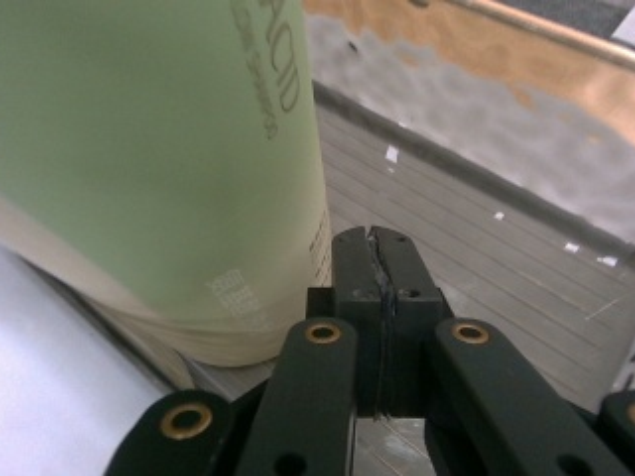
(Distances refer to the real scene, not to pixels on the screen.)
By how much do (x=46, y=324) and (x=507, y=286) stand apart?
196mm

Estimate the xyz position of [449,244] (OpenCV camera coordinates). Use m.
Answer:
(0.057, 0.003, 0.185)

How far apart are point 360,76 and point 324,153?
0.042 metres

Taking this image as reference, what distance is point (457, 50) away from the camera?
16.2cm

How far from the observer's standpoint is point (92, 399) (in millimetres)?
172

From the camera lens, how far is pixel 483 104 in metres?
0.174

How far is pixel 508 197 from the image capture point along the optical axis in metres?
0.192

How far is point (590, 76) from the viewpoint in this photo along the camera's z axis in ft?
0.448

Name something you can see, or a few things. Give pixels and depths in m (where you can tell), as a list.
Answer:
- green bottle (110, 149)
- tray floor (516, 268): 0.177 m

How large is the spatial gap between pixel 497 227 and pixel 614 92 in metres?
0.068

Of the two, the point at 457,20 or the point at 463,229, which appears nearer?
the point at 457,20

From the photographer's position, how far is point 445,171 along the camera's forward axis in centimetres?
20.1

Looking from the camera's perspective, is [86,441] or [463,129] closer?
[86,441]

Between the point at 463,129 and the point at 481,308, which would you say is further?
the point at 463,129

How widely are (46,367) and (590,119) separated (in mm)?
230

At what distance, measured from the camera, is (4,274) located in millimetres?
202

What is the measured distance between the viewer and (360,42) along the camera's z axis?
7.63 inches

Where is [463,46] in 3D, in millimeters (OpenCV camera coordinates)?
(55, -72, 159)
